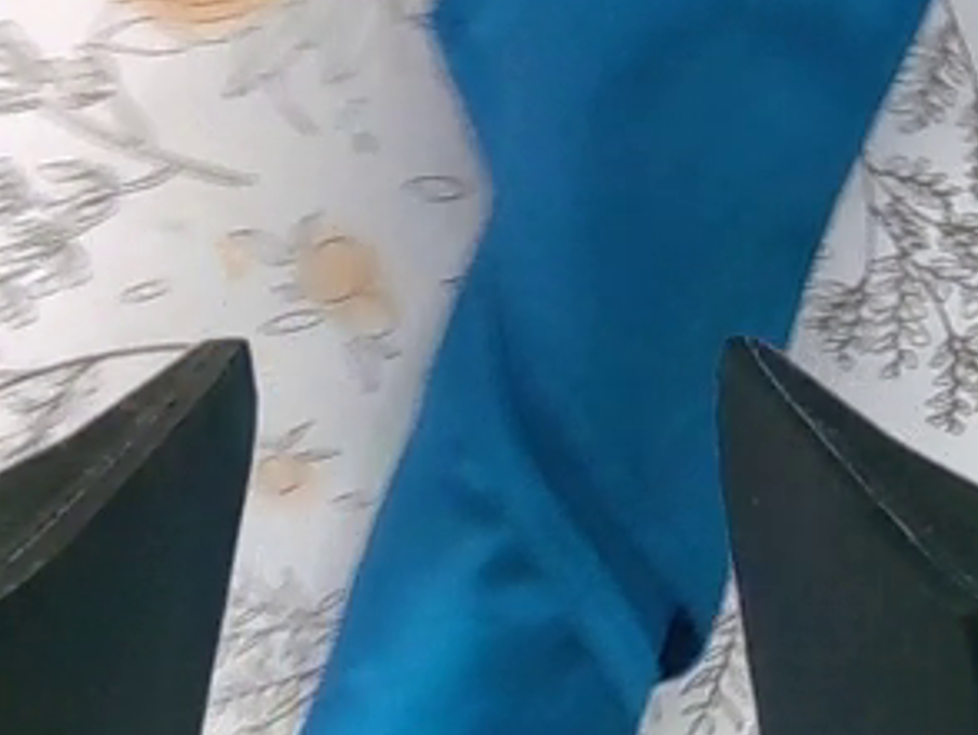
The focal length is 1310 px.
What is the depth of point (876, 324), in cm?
22.0
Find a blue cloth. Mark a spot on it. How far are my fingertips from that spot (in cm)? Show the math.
Where the fingertips would meet: pixel (481, 373), depth ≈ 14.9 cm
Blue cloth: pixel (680, 21), depth ≈ 18.5 cm
Ahead = object depth - fingertip depth = 18.5 - 14.9 = 3.6 cm
Right of the fingertips ≈ 2.8 cm
Down from the fingertips ≈ -4.5 cm
Total distance = √(ahead² + right² + down²) = √(3.6² + 2.8² + (-4.5)²) = 6.4 cm
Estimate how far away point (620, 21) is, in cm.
18.5
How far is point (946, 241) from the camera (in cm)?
21.4
